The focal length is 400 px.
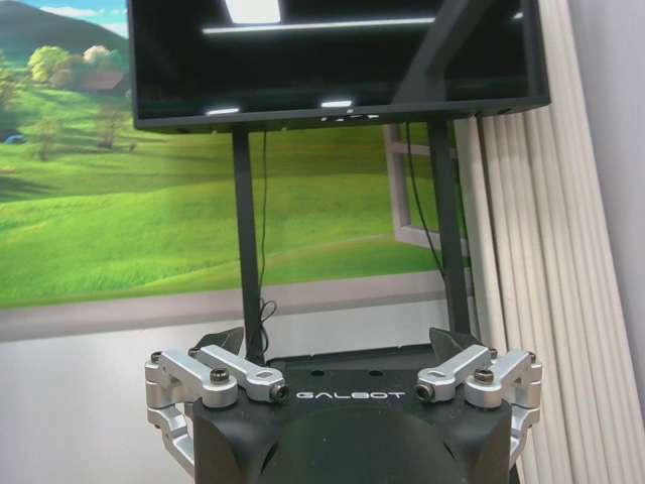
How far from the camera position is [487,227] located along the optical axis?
1023mm

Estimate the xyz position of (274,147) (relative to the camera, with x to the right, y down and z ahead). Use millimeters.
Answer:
(-123, -278, 1125)

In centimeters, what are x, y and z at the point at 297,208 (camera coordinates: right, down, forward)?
(-5.6, -10.5, 111.8)

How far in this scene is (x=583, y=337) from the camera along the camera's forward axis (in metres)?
1.011

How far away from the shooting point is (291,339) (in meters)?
1.088

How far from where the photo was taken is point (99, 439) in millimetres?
1019

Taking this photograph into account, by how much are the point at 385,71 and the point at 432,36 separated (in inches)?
5.69

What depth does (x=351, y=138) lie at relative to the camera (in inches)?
45.28

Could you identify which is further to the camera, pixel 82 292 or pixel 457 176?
pixel 457 176

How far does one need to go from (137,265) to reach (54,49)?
0.648m

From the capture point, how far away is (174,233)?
42.49 inches

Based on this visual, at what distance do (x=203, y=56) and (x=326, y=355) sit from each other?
77.5cm

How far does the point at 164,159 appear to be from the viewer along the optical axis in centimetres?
109.3

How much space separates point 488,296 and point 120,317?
96.6cm

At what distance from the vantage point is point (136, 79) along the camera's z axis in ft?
2.827

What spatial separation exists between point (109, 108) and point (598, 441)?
1559mm

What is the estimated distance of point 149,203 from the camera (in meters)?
1.079

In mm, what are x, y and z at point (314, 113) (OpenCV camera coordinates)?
(-6, -296, 885)

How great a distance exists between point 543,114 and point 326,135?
592 millimetres
